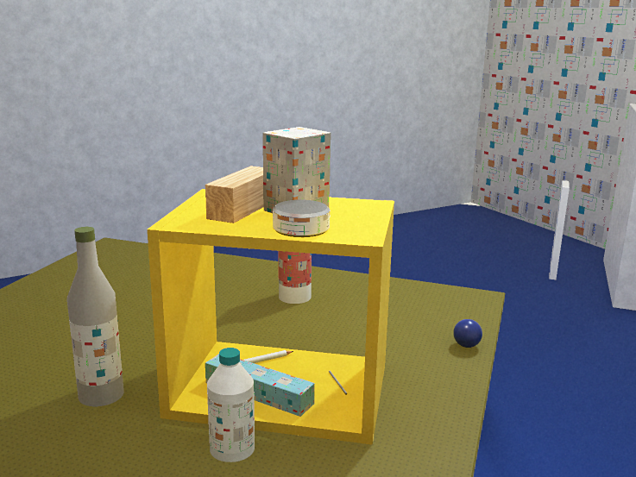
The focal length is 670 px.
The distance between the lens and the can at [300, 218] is 0.95 m.
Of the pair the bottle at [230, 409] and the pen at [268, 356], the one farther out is the pen.
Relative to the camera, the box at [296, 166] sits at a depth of 1.01 m.
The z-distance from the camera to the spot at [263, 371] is 1.12 m.
